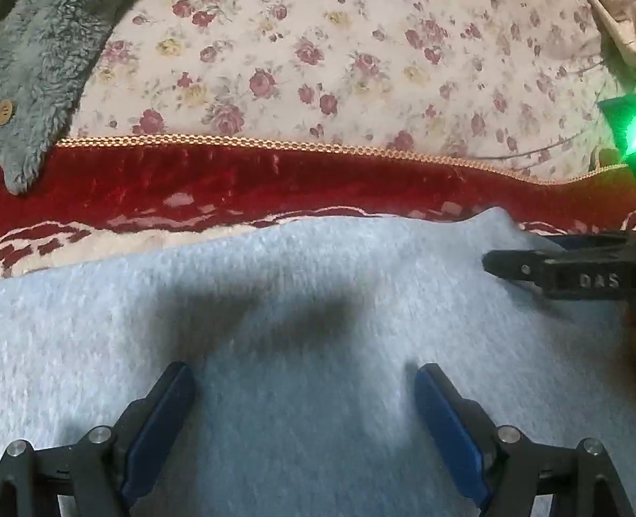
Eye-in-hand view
Q1. Check which of pixel (x=458, y=408) and pixel (x=101, y=438) is farther from the camera.
A1. pixel (x=458, y=408)

Q2. nearer the camera? pixel (x=48, y=209) or pixel (x=515, y=286)
A2. pixel (x=515, y=286)

Q3. Find the distance between pixel (x=329, y=193) and the camera. Answer in centimeters. No need to be exact. Number only.
A3. 31

Q4. Which has the lower depth value, pixel (x=501, y=307) or pixel (x=327, y=319)?
A4. pixel (x=327, y=319)

Q5. Please compute the straight-line distance between pixel (x=48, y=209) and pixel (x=329, y=193). Answer in centimeters. No need to be exact. Number only.
A5. 27

